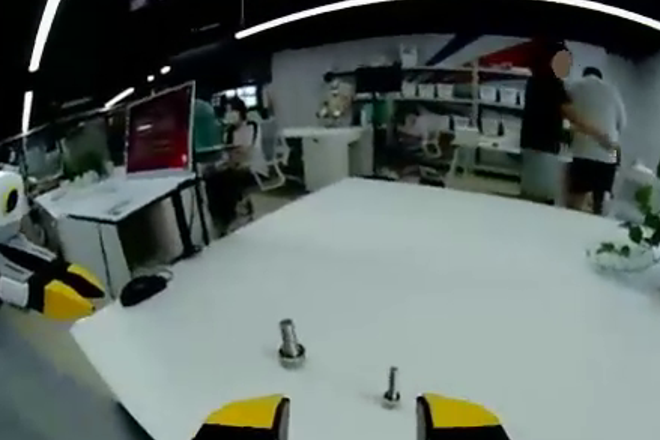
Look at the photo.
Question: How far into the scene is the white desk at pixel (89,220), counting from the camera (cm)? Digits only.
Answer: 59.2

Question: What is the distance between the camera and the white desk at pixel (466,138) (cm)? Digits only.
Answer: 260.7

